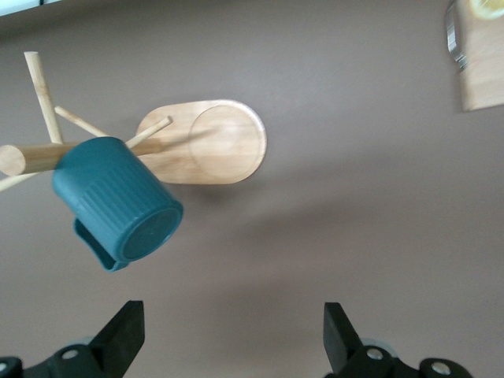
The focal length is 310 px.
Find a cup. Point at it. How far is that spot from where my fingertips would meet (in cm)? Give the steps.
Where the fingertips would meet: at (235, 307), depth ≈ 16.4 cm
Cup: at (124, 210), depth ≈ 26.0 cm
Ahead = object depth − fingertip depth = 26.0 − 16.4 = 9.6 cm
Right of the fingertips ≈ -10.0 cm
Down from the fingertips ≈ -4.7 cm
Total distance = √(ahead² + right² + down²) = √(9.6² + (-10.0)² + (-4.7)²) = 14.6 cm
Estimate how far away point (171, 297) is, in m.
0.577
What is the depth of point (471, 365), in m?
0.555
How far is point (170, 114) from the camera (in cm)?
49.9
